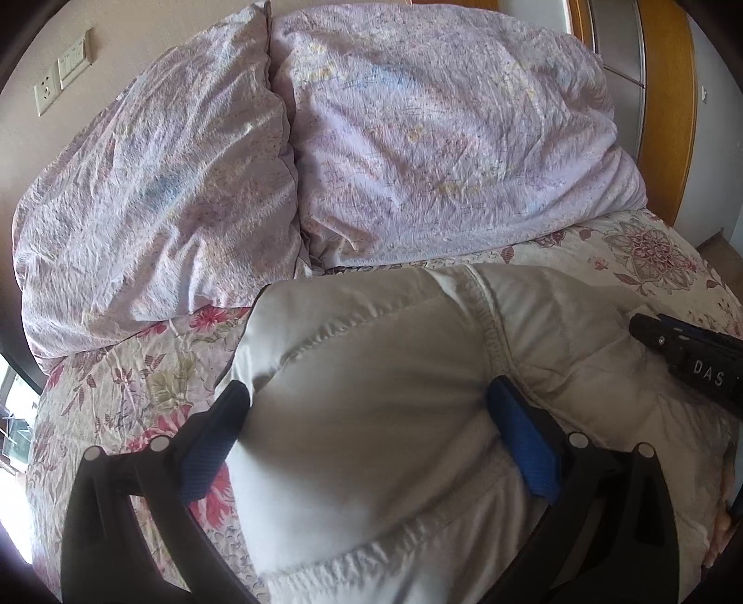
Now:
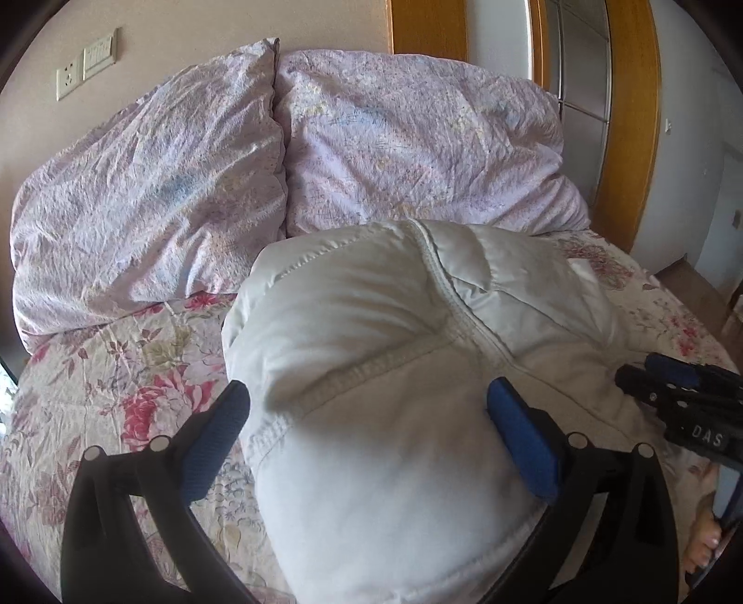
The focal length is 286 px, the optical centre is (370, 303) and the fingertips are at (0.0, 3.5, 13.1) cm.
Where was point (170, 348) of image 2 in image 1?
[173, 382]
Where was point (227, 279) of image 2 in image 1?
[232, 293]
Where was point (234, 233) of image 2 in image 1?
[233, 237]
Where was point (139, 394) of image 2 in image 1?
[144, 437]
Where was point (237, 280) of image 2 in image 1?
[244, 293]
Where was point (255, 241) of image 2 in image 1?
[260, 244]
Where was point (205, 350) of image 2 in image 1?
[210, 386]
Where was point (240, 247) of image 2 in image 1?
[242, 254]
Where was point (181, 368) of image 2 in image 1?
[184, 408]
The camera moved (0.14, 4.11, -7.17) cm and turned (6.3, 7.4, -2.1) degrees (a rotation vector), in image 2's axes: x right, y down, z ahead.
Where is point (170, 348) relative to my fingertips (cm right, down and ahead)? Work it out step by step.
Match in image 1: (173, 382)
Lens distortion: too large to triangulate
Depth by eye ≈ 25.9 cm
Right of the camera ≈ -22.3 cm
Down from the camera ≈ 5.0 cm
From the fingertips = (right, down, depth) − fingertips = (-22.3, 5.0, 25.9) − (0.0, 3.5, 13.1) = (-22.3, 1.5, 12.8) cm
Between the fingers? no
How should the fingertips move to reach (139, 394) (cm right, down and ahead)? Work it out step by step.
Match in image 1: (144, 437)
Lens distortion: too large to triangulate
Depth by eye ≈ 20.9 cm
Right of the camera ≈ -23.7 cm
Down from the camera ≈ 9.3 cm
From the fingertips = (right, down, depth) − fingertips = (-23.7, 9.3, 20.9) − (0.0, 3.5, 13.1) = (-23.7, 5.8, 7.8) cm
Between the fingers? no
